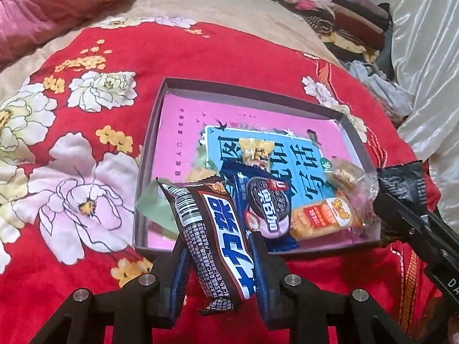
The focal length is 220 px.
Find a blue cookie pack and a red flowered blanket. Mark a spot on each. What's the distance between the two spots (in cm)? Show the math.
Blue cookie pack: at (262, 198), depth: about 17.6 cm
Red flowered blanket: at (38, 226), depth: about 14.4 cm
Gap across the image: about 19.5 cm
Depth gap = 17.6 - 14.4 = 3.2 cm
Straight-line distance = sqrt(gap across the image^2 + depth gap^2) = sqrt(19.5^2 + 3.2^2) = 19.8 cm
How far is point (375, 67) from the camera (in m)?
1.231
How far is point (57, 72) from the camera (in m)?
0.256
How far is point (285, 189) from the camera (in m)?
0.186
